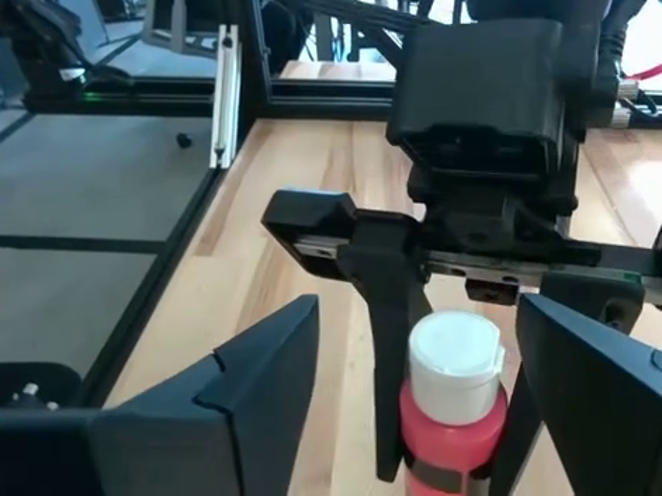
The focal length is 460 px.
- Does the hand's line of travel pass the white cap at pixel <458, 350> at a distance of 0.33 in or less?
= no
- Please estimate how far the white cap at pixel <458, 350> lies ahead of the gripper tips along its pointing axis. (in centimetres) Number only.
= 1.2
